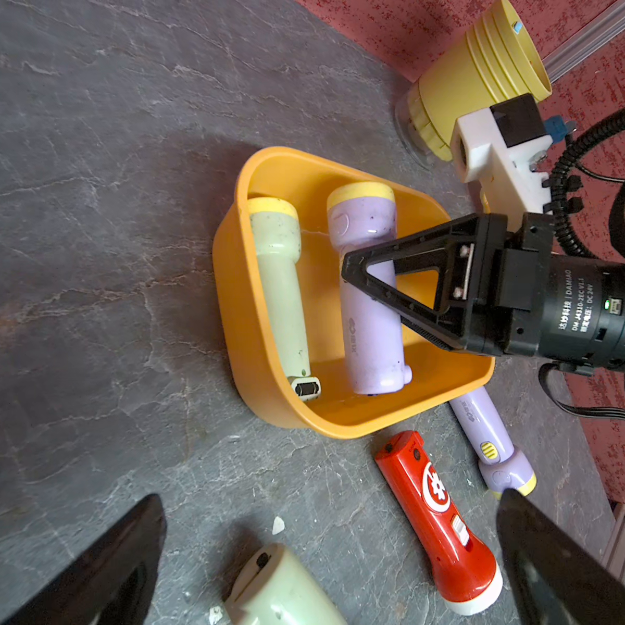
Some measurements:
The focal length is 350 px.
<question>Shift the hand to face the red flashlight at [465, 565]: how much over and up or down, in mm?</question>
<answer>Just 95mm right and 175mm down.</answer>
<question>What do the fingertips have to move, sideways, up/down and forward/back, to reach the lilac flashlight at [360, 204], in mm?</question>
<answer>Head 18mm right, 45mm up and 153mm forward.</answer>
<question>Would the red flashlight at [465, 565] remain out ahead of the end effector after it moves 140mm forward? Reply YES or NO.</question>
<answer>NO</answer>
